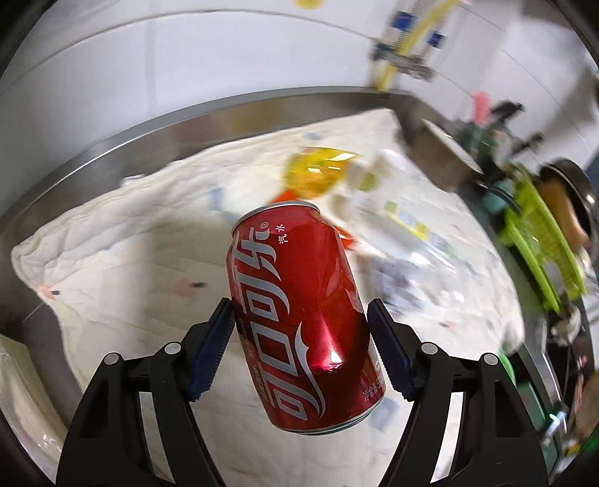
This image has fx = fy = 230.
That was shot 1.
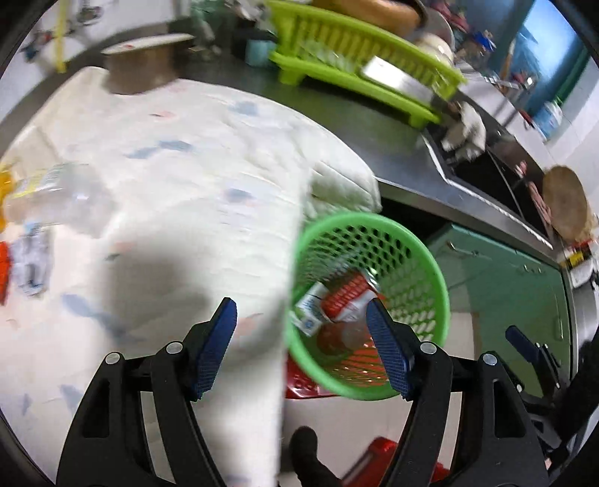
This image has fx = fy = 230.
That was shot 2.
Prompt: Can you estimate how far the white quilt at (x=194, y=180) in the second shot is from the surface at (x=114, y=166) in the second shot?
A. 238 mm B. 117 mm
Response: B

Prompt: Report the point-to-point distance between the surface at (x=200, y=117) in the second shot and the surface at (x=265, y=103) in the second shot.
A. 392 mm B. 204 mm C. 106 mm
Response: C

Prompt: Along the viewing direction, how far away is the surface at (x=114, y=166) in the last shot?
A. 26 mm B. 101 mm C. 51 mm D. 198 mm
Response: D

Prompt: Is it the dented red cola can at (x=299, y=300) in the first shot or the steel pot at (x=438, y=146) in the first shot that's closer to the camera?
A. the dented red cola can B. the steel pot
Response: A

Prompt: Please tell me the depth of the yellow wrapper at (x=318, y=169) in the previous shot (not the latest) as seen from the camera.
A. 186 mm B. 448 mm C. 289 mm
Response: C

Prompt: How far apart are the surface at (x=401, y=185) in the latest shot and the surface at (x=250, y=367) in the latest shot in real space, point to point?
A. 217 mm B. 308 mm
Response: B

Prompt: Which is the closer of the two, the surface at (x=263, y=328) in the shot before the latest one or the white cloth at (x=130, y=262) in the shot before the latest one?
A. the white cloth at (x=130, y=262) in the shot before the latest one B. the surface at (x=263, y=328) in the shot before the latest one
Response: B

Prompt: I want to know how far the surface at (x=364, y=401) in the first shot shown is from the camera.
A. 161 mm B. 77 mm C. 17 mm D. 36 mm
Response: B

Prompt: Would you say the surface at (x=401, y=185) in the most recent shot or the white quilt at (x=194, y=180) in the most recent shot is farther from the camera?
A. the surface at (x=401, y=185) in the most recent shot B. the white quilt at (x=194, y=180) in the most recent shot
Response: A

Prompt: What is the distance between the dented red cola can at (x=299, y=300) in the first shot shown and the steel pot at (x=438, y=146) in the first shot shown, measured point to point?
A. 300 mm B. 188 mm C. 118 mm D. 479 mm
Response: D

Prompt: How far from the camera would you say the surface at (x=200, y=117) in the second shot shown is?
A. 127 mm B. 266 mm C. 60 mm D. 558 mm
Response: B

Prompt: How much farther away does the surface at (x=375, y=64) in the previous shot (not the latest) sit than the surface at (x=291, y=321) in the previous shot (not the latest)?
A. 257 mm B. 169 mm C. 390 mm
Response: A

